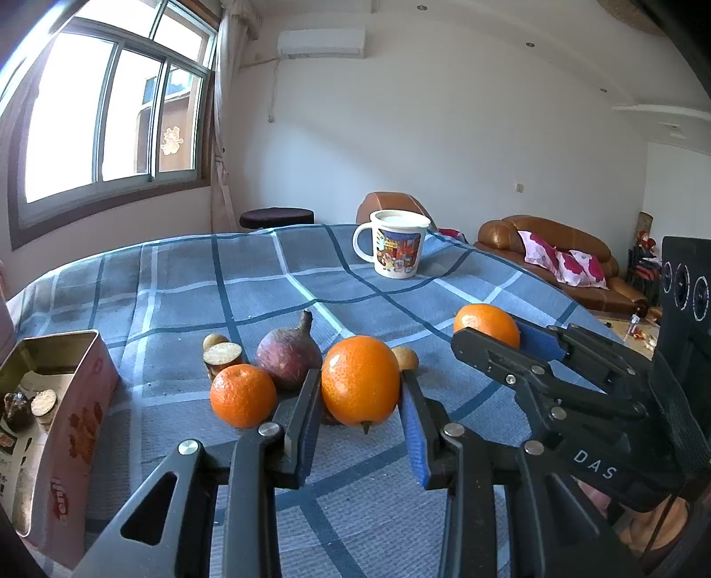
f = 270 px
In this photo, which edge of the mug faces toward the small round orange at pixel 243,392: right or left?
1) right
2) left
2)
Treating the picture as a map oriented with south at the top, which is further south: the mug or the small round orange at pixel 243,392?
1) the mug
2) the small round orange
1)
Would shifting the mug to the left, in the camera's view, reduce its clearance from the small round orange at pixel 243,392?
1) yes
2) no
1)
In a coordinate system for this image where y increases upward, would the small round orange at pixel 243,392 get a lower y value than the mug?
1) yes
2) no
1)
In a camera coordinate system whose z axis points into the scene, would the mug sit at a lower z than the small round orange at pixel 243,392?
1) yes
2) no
2)
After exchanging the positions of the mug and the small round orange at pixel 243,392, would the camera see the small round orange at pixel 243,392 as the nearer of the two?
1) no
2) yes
1)
